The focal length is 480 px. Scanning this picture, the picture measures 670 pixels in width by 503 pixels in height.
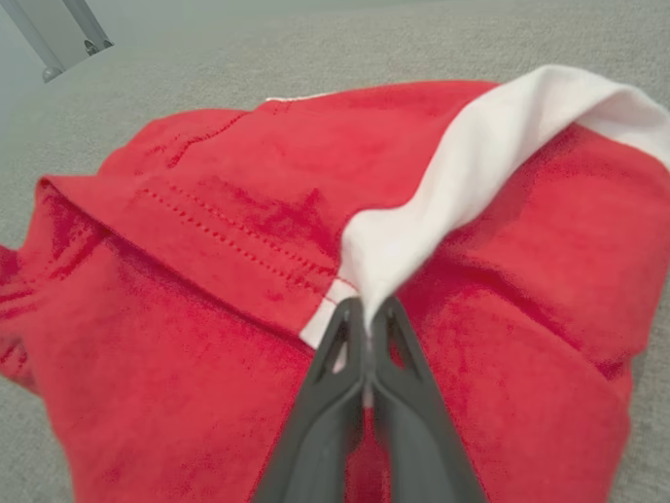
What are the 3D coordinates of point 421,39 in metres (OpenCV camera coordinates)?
(0.050, -0.123, 0.281)

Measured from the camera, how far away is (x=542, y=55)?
0.226 m

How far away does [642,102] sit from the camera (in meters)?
0.123

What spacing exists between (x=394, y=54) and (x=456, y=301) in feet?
0.677

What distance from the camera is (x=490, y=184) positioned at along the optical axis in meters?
0.110

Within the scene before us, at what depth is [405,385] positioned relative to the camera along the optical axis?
0.075 metres

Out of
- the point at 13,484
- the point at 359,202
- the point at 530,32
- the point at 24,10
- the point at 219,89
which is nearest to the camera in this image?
the point at 359,202

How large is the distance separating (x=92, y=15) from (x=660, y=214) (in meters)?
1.182

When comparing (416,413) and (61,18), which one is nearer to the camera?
(416,413)

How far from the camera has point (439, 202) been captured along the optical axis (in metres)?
0.104

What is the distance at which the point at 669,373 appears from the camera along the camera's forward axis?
0.111 m

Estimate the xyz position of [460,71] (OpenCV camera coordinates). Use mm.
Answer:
(62, -88, 236)

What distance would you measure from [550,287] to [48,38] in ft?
3.802

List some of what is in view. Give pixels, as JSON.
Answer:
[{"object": "shorts", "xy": [195, 311]}]

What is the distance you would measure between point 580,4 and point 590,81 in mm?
182

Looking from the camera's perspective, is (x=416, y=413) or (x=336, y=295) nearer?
(x=416, y=413)

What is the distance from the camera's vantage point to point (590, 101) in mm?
120

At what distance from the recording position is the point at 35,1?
0.947 metres
